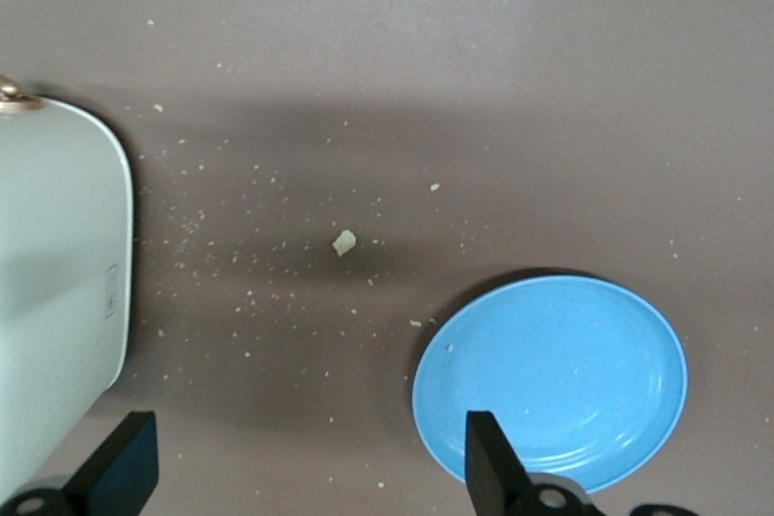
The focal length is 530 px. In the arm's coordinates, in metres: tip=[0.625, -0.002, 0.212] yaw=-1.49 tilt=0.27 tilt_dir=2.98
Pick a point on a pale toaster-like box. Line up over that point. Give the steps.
Pale toaster-like box: pixel (3, 300)
Spot straight below the gripper: (351, 205)
Error right in the picture ≈ -0.158 m
Error up in the picture ≈ -0.001 m
Picture right, in the arm's axes = (cos(yaw), sin(yaw)) = (cos(-1.49), sin(-1.49)) = (0.081, -0.997)
Picture up, in the arm's axes = (-sin(yaw), cos(yaw)) = (0.997, 0.081)
Move = error right * picture right + error up * picture up = -0.158 * (0.081, -0.997) + (-0.001) * (0.997, 0.081) = (-0.014, 0.157) m
New position = tip + move = (0.625, -0.002) + (-0.014, 0.157) = (0.611, 0.155) m
Length of the move = sqrt((-0.014)^2 + 0.157^2) = 0.158 m
Lined up already (within 0.02 m)? 0.158 >= 0.02, so no
